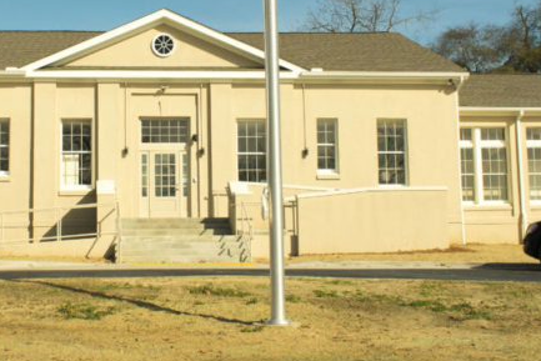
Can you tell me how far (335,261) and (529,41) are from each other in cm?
4249

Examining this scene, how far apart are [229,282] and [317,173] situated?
12201mm

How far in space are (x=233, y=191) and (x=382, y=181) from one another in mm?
5457

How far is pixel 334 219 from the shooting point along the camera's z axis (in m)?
25.4

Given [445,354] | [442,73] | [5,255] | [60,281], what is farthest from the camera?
[442,73]

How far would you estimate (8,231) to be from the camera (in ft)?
85.6

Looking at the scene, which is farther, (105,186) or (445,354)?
(105,186)

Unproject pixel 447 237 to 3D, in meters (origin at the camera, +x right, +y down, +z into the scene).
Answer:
(4.74, 1.52, 26.95)

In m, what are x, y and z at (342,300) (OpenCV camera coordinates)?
(1.01, 1.70, 14.18)

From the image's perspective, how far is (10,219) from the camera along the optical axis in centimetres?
2622

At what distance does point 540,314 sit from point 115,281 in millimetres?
6619

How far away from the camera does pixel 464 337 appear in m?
11.5

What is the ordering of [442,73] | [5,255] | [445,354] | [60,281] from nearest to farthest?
[445,354] → [60,281] → [5,255] → [442,73]

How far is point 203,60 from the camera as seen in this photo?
2710cm

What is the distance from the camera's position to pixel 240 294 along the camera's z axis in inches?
578

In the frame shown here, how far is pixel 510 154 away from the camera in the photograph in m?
30.6

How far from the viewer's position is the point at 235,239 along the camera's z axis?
962 inches

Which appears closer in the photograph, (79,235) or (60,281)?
(60,281)

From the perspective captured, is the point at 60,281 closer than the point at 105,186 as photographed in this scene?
Yes

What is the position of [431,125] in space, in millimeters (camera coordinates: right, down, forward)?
(4668, -1637, 28758)

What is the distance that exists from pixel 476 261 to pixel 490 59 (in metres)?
43.7

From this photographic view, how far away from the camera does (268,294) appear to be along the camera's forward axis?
14.7 m

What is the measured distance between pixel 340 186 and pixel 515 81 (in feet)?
27.3
